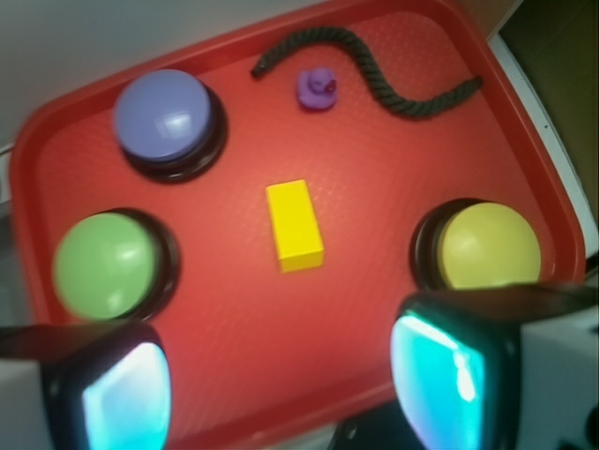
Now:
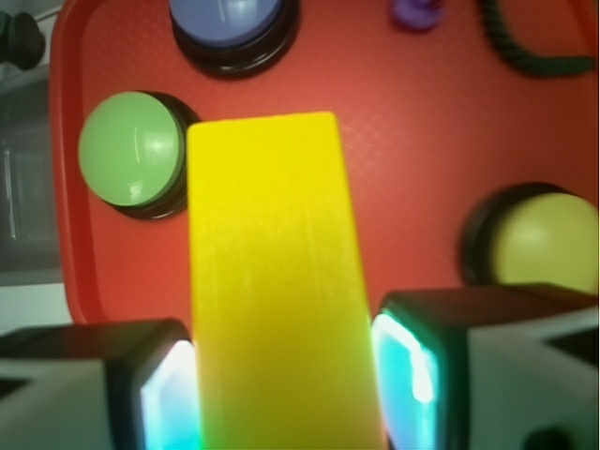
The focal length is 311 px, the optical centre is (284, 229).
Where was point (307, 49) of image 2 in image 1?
[239, 144]
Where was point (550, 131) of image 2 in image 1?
[452, 157]
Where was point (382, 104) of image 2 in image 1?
[312, 173]
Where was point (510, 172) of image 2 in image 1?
[431, 198]
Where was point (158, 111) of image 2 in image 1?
[125, 224]
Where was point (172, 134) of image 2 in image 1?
[140, 241]
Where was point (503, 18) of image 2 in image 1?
[388, 81]
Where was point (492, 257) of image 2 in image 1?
[439, 271]
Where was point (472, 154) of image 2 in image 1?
[395, 192]
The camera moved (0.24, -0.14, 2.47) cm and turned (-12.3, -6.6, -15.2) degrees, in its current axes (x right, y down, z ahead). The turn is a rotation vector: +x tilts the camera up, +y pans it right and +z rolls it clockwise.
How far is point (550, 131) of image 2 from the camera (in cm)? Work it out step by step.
Same point in image 1: (452, 157)
Lens distortion: too large to triangulate
Depth by eye ≈ 19.3 cm
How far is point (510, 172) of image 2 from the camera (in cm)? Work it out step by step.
Same point in image 1: (431, 198)
Lens distortion: too large to triangulate
Depth by eye ≈ 19.7 cm
